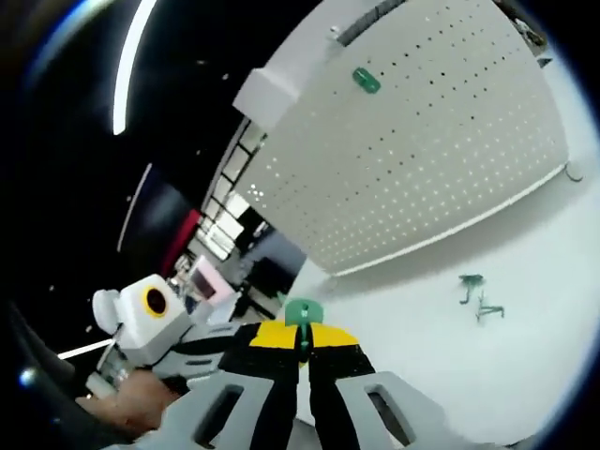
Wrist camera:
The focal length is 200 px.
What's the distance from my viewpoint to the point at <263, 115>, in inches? about 99.1 in
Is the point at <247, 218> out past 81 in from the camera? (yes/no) yes
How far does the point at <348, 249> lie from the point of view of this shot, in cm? about 47.0 cm
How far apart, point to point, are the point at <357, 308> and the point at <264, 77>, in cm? about 296.2 cm
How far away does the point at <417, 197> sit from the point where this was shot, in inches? about 12.2 in
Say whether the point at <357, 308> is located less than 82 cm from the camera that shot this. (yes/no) yes
